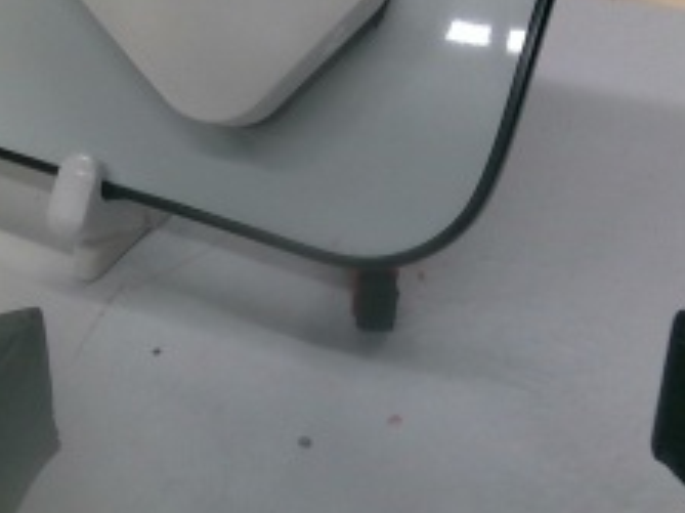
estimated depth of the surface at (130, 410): 6.5 inches
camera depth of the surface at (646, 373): 7.1 inches
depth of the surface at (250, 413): 6.5 inches
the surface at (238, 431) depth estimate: 6.4 inches
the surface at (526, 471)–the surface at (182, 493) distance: 3.2 inches
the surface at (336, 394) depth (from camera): 6.7 inches
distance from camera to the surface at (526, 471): 6.2 inches
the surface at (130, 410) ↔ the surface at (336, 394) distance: 2.1 inches
